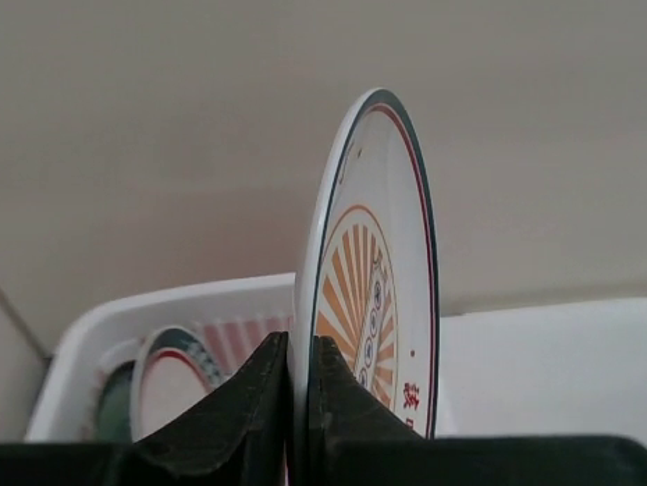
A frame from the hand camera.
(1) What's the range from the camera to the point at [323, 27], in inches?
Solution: About 16.8in
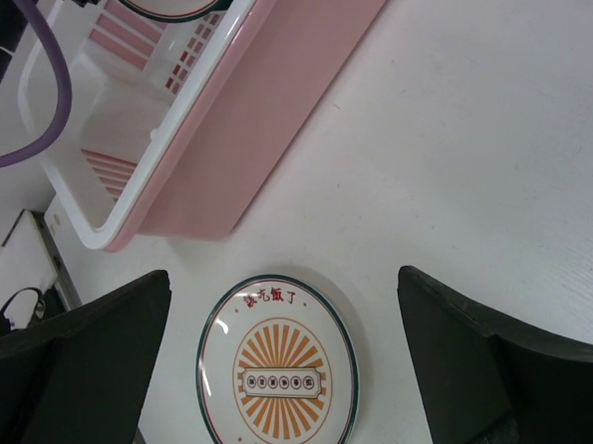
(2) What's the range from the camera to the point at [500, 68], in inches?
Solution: About 12.1in
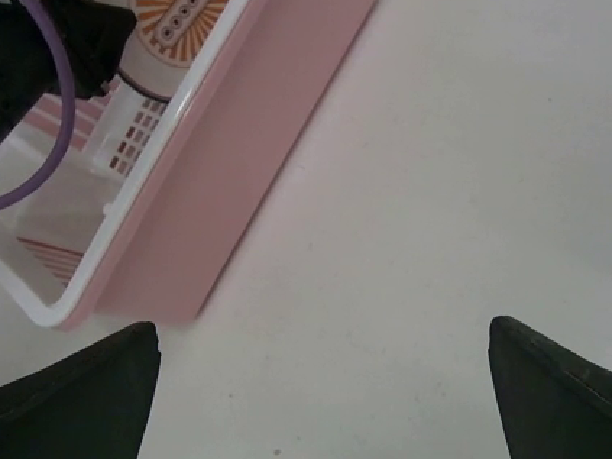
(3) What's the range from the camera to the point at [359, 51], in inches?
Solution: About 21.6in
